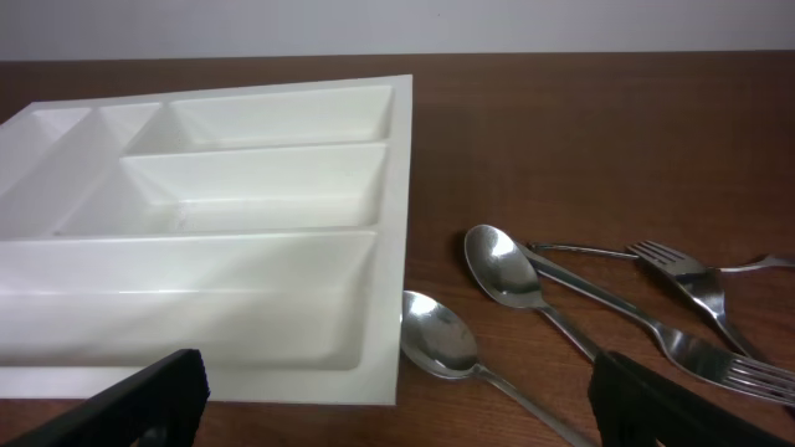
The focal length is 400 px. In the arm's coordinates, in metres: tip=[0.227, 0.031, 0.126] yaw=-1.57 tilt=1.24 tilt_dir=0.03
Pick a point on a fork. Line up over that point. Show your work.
Fork: pixel (738, 373)
Going straight down, the gripper lands: below the image
Offset right in the image ≈ 0.182 m
Offset up in the image ≈ 0.060 m
Image right, in the arm's axes = (cos(yaw), sin(yaw)) = (cos(-1.57), sin(-1.57)) = (0.001, -1.000)
Image up, in the arm's axes = (-sin(yaw), cos(yaw)) = (1.000, 0.001)
Move = offset right * image right + offset up * image up = 0.182 * (0.001, -1.000) + 0.060 * (1.000, 0.001) = (0.060, -0.182) m
Target = tip + move = (0.227, 0.031) + (0.060, -0.182) = (0.287, -0.151) m
Distance to move = sqrt(0.060^2 + (-0.182)^2) = 0.192 m
Lined up before moving (within 0.02 m)? 0.192 >= 0.02, so no
